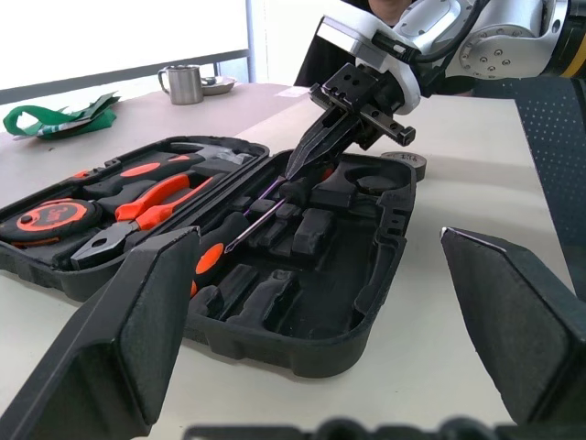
how far apart the surface at x=237, y=198 and the surface at x=462, y=264
Answer in a sentence.
Answer:
The direct distance between the surface at x=237, y=198 and the surface at x=462, y=264 works out to 8.6 inches.
I'd like the distance from the camera to the surface at x=237, y=198. Answer in a sentence.
Answer:
Along the camera's viewing axis, the surface at x=237, y=198 is 11.5 inches out.
which one closer to camera, the surface at x=333, y=375 or the surface at x=377, y=72? Answer in a sentence.
Answer:
When the surface at x=333, y=375 and the surface at x=377, y=72 are compared by distance to the camera, the closer is the surface at x=333, y=375.
Ranking the surface at x=325, y=307 and the surface at x=306, y=240 by distance from the camera, which comes out farther? Answer in a sentence.
Answer:
Between the surface at x=325, y=307 and the surface at x=306, y=240, the object deeper in the scene is the surface at x=306, y=240.
I want to know how far the surface at x=462, y=264 is from the camera. Answer in a sentence.
Answer:
The distance between the camera and the surface at x=462, y=264 comes out to 3.6 inches.
Say the depth of the surface at x=197, y=170. Answer in a sentence.
Answer:
The estimated depth of the surface at x=197, y=170 from the camera is 13.4 inches.
In three-dimensional space, how far apart are the surface at x=197, y=170 and the surface at x=306, y=240? Answer in a sentence.
Answer:
Measured in 3D, the distance from the surface at x=197, y=170 to the surface at x=306, y=240 is 6.0 inches.
How much is the distance from the surface at x=325, y=307 to the surface at x=333, y=375? Answer in a sentence.
Answer:
The estimated distance from the surface at x=333, y=375 to the surface at x=325, y=307 is 1.6 inches.
